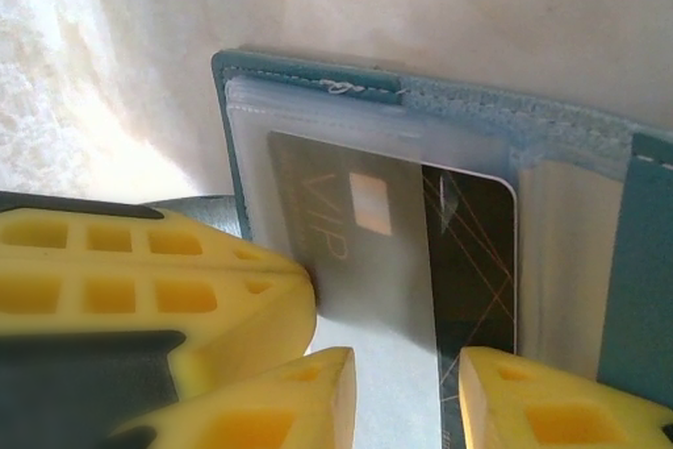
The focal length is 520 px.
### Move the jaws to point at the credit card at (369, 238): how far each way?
0.8cm to the left and 1.9cm up.

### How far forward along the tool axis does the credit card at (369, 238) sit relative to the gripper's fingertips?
1.6cm.

